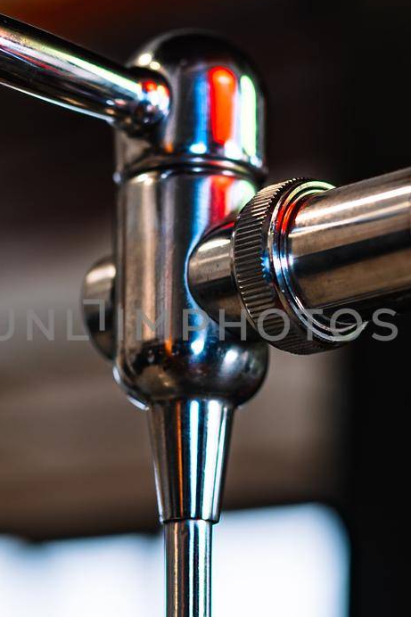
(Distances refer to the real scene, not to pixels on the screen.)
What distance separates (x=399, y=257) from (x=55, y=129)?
0.94 meters

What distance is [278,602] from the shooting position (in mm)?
4056

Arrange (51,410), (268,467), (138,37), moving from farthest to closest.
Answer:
(268,467), (51,410), (138,37)

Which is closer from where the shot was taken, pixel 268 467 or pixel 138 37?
pixel 138 37

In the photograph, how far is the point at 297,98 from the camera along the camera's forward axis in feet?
3.92

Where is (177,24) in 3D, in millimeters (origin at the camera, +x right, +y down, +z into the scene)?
(-19, -192, 1098)

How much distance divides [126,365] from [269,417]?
2498mm

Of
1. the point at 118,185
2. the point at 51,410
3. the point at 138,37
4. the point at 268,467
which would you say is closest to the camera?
the point at 118,185

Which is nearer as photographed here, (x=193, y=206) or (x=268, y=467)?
(x=193, y=206)

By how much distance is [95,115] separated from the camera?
1.16 feet

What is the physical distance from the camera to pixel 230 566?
157 inches

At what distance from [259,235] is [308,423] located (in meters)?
2.61

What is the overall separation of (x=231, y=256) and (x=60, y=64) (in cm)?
5

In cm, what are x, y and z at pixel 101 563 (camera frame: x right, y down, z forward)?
(-29, 71, 450)

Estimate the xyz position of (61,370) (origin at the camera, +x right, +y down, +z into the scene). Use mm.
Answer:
(-206, 88, 2310)

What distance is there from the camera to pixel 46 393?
2.53 m

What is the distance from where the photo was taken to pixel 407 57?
926mm

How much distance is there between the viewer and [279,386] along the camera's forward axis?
2540mm

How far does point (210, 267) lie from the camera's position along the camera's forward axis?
331mm

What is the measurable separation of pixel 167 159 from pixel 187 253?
0.08ft

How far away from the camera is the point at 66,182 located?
4.55 feet

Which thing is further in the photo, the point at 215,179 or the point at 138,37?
the point at 138,37

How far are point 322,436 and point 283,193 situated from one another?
97.0 inches
